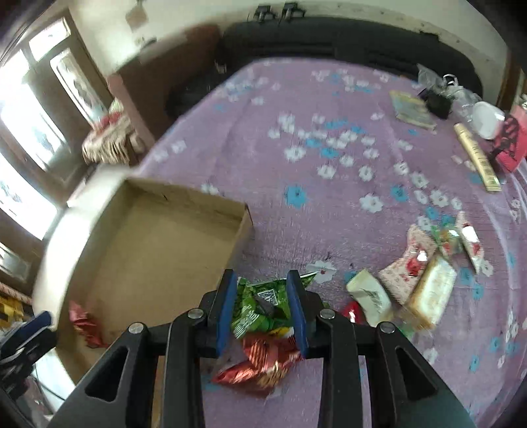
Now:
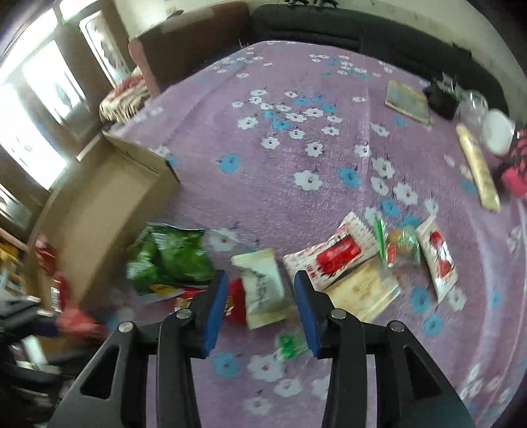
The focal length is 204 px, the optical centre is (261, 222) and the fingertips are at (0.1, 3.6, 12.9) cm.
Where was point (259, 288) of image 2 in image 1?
[375, 303]
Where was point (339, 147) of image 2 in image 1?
[383, 168]
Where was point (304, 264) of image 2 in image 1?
[399, 274]
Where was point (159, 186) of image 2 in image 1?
[242, 233]
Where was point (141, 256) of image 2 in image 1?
[245, 311]
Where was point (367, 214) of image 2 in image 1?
[419, 222]
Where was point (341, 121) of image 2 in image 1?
[373, 142]
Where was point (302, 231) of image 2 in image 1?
[382, 248]
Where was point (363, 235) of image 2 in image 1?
[425, 240]
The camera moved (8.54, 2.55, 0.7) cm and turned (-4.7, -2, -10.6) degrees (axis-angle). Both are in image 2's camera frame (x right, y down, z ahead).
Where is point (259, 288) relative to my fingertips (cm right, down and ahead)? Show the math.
In image 1: (375, 303)
Lens distortion: too large to triangulate
Depth by eye ≈ 13.1 cm
Right of the camera = (x - centre x) * depth / focal length = (259 - 261) * 13.1 / 204 = -0.1 cm
Down from the camera = (y - centre y) * depth / focal length = (288 - 222) * 13.1 / 204 = 4.2 cm
From the fingertips = (right, down, depth) - fingertips = (-0.1, 4.2, 13.1) - (0.1, 3.6, 12.9) = (-0.2, 0.6, 0.2) cm
Is that point where the fingertips would close? yes
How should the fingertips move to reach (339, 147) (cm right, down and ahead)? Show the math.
In image 1: (383, 168)
Lens distortion: too large to triangulate
Depth by eye ≈ 19.5 cm
Right of the camera ≈ 8.3 cm
Down from the camera ≈ -8.1 cm
From the fingertips = (right, down, depth) - fingertips = (8.3, -8.1, 19.5) - (0.1, 3.6, 12.9) = (8.2, -11.7, 6.6) cm
Is that point where the fingertips would close? no
